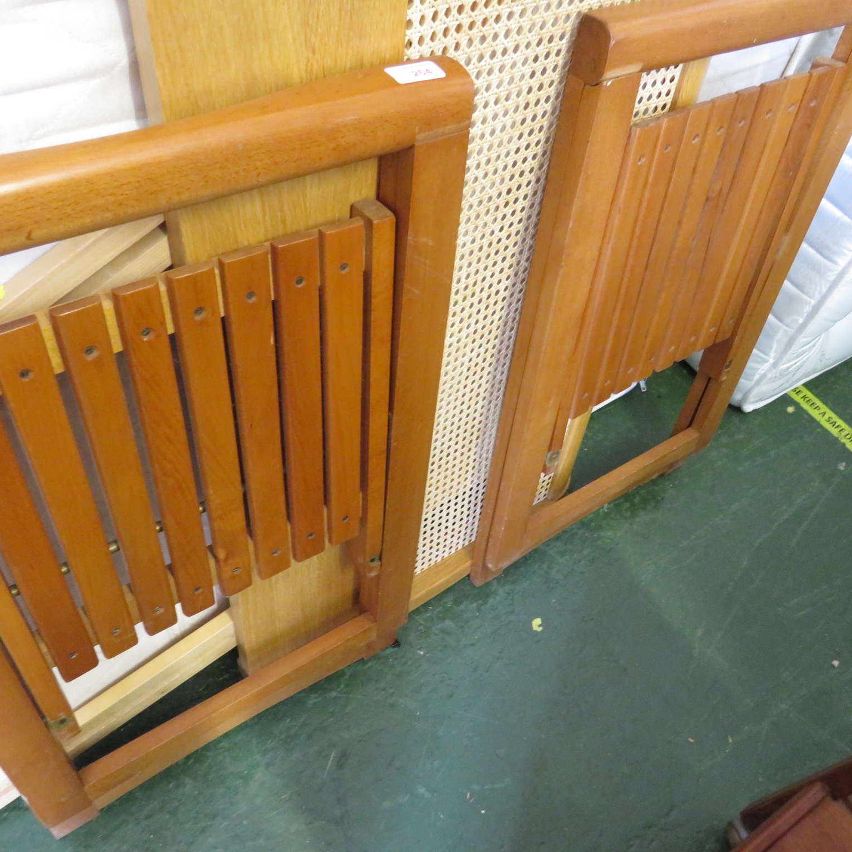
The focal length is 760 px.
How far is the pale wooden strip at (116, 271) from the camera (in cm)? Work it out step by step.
Opposite edges: (59, 303), (164, 228)
Actual size ~ 13.3 cm
Size in the image = sqrt((164 - 59)**2 + (303 - 228)**2) = 129 px
Depth = focal length * actual size / size in the image = 760 * 13.3 / 129 = 78.4 cm
